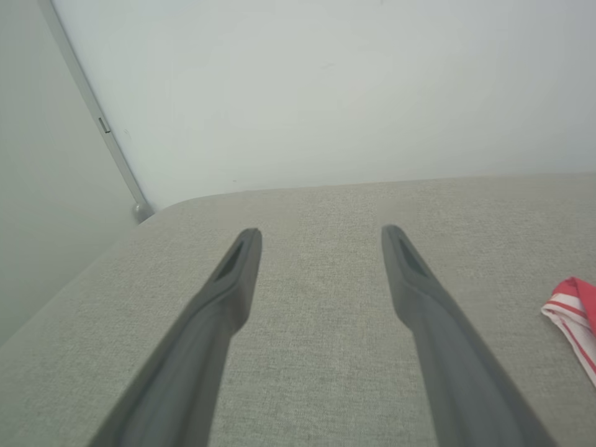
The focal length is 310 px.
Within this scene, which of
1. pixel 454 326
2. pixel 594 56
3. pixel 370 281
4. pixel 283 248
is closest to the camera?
pixel 454 326

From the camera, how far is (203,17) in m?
0.587

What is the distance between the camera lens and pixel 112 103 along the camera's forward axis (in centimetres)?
74.7

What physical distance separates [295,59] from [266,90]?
88mm

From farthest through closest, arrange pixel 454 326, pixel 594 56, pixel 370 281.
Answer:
pixel 594 56
pixel 370 281
pixel 454 326

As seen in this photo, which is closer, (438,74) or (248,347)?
(248,347)

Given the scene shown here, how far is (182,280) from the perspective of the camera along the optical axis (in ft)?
1.094

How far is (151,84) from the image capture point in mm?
693

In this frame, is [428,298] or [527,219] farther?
[527,219]

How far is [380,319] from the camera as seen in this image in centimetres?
23.6

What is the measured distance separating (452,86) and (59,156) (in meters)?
0.804

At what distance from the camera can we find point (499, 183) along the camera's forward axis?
0.380 m

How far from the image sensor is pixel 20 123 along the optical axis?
1.969 feet

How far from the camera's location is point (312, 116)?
2.074 feet

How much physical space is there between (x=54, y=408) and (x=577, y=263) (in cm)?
43.7

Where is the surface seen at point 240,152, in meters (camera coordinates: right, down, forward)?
(-0.132, -0.167, 0.728)

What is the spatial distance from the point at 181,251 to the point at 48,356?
0.153 m

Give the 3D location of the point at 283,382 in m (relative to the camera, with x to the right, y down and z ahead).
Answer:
(-0.009, 0.110, 0.213)

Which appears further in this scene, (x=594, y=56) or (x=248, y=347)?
(x=594, y=56)

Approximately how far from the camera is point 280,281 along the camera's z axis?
0.297 m

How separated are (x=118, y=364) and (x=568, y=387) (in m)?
0.324

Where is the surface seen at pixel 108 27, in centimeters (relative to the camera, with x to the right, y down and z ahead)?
(-39.1, -40.6, 64.7)

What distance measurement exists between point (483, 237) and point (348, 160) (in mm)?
411
